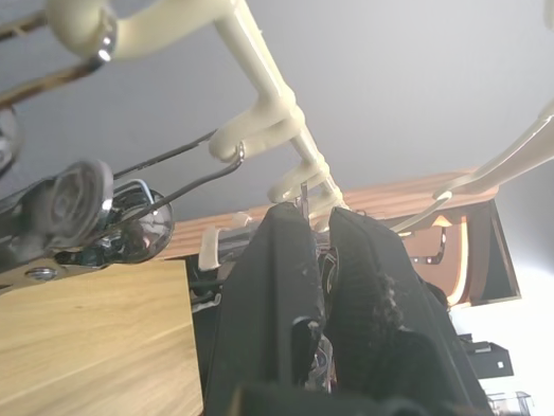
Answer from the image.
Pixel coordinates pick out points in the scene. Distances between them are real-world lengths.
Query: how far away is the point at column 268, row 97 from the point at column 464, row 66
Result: distance from the point at column 464, row 66 to the point at column 268, row 97 is roughly 354 mm
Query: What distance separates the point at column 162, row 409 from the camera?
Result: The point at column 162, row 409 sits 458 mm from the camera.
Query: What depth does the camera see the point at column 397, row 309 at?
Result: From where the picture was taken, the point at column 397, row 309 is about 65 mm away.
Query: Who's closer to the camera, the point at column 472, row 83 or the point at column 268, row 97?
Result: Of the point at column 268, row 97 and the point at column 472, row 83, the one nearer the lens is the point at column 268, row 97.
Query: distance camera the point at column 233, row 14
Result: Looking through the camera, the point at column 233, row 14 is about 77 mm away.
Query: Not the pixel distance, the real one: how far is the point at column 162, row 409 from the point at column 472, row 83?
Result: From the point at column 162, row 409 to the point at column 472, row 83 it is 466 mm.
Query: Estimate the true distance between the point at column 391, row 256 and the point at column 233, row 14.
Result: The point at column 391, row 256 and the point at column 233, row 14 are 53 mm apart.
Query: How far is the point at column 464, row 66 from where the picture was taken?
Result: The camera is separated from the point at column 464, row 66 by 388 mm.
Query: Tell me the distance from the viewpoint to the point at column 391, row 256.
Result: The range from the camera to the point at column 391, row 256 is 75 mm.
